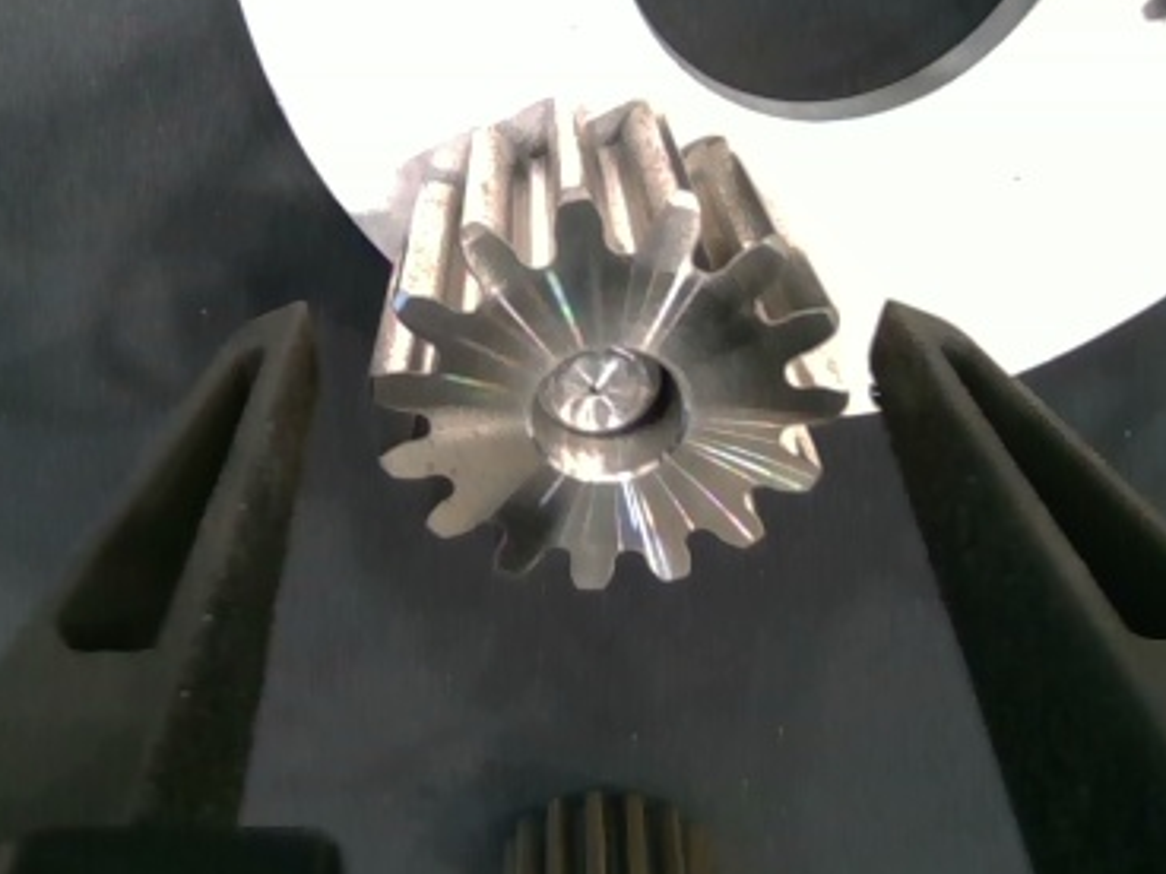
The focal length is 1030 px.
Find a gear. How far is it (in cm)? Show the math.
Location: (606, 365)
Edge pixels: (371, 369), (834, 314)
Apparent size = sqrt((834 - 371)^2 + (369 - 314)^2) = 466 px
Real size: about 4.8 cm
Depth = focal length * real size / apparent size = 1030 * 4.8 / 466 = 10.6 cm
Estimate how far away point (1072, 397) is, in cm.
15.1
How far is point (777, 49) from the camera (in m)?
0.126
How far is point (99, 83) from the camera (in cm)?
13.3
